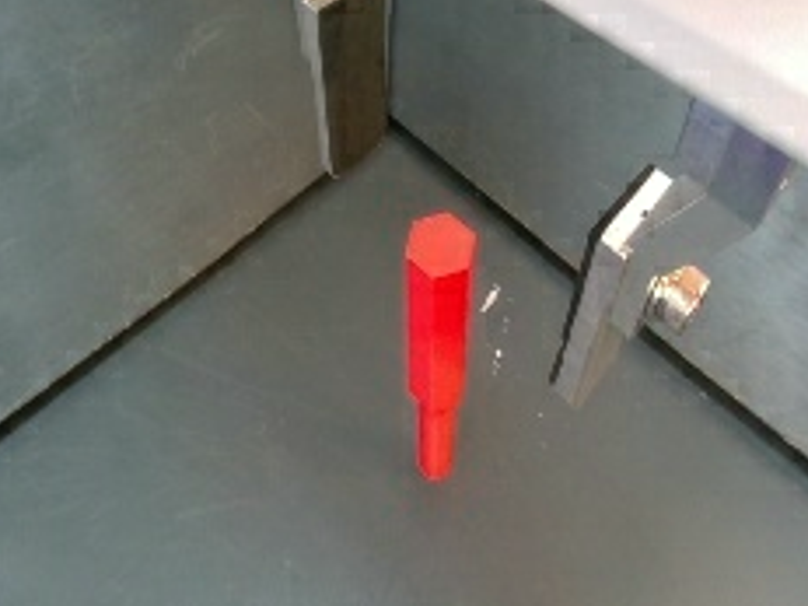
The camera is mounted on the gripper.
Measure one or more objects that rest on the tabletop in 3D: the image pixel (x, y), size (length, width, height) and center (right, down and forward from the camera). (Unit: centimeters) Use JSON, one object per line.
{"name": "red hexagonal peg", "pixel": [438, 250], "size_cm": [2.2, 1.9, 10.0], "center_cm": [1.2, 2.6, 20.7]}

